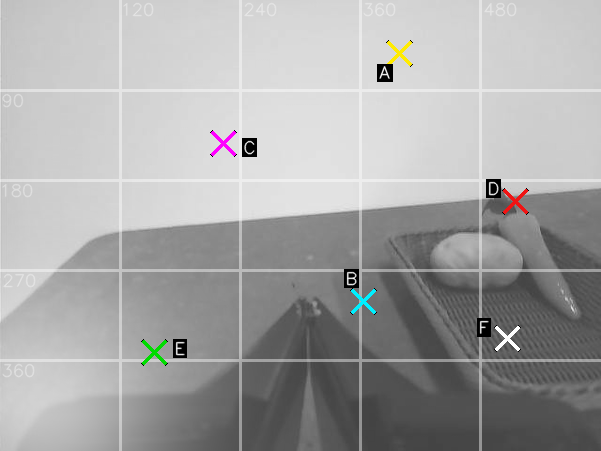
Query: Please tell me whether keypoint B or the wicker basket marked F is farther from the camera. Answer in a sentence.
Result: Depth comparison of keypoint B and the wicker basket marked F: the farther is keypoint B.
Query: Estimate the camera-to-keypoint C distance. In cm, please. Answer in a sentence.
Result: From the viewpoint of this photo, keypoint C is 72.1 cm away.
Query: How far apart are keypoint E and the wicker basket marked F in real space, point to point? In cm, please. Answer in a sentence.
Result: The segment joining keypoint E and the wicker basket marked F has a length of 33.0 cm.
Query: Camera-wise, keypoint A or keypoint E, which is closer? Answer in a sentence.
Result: Comparing how far keypoint A and keypoint E are from the camera, the nearer is keypoint E.
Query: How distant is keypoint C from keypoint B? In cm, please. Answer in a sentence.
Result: From keypoint B to keypoint C it is 38.7 cm.
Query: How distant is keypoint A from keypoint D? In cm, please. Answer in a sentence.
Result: The direct distance between keypoint D and keypoint A works out to 34.1 cm.
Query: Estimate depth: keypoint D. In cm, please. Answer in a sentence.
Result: The range from the camera to keypoint D is 78.3 cm.
